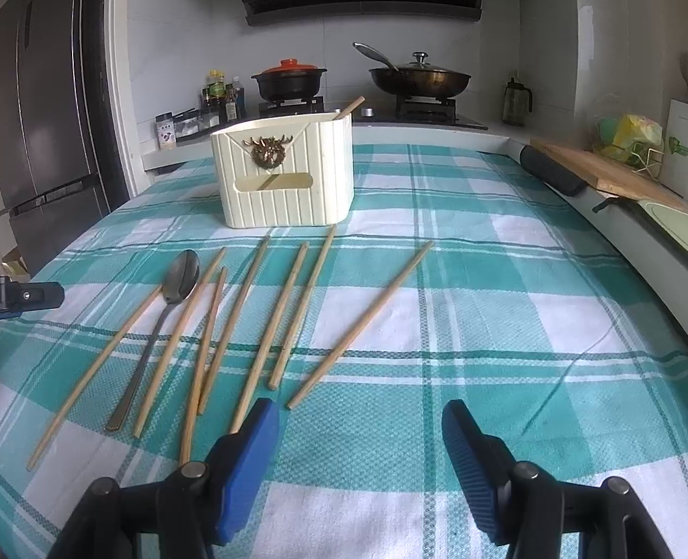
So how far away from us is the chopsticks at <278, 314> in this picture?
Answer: about 25.2 cm
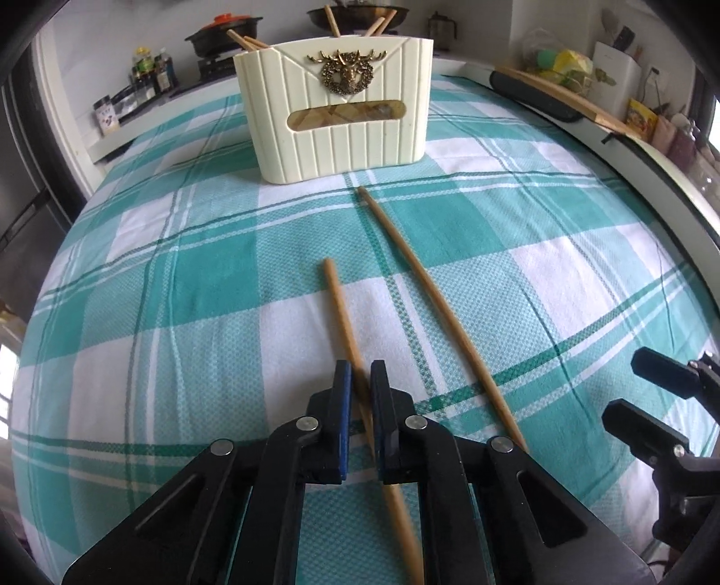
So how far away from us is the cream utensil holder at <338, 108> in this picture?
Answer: about 18.0 cm
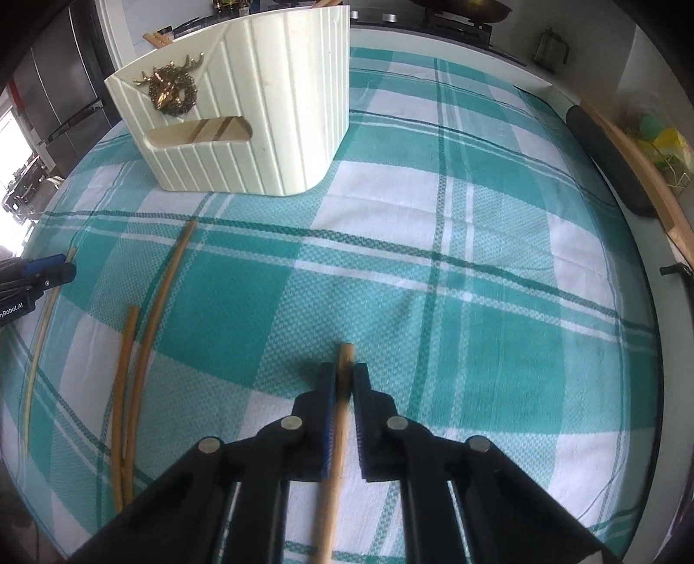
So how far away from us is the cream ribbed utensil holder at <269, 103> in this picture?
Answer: about 10.6 cm
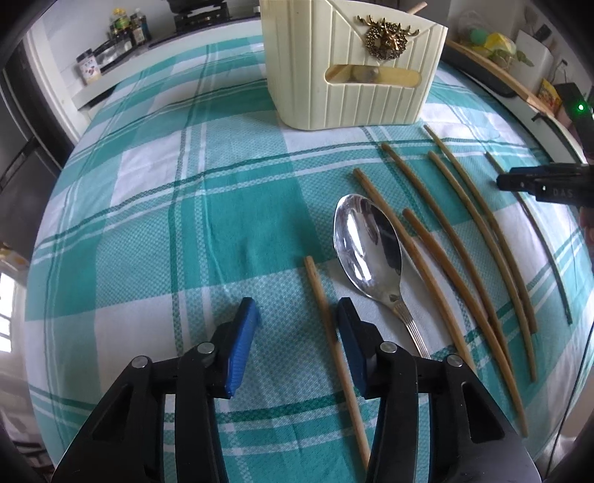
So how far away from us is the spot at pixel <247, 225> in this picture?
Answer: about 14.8 cm
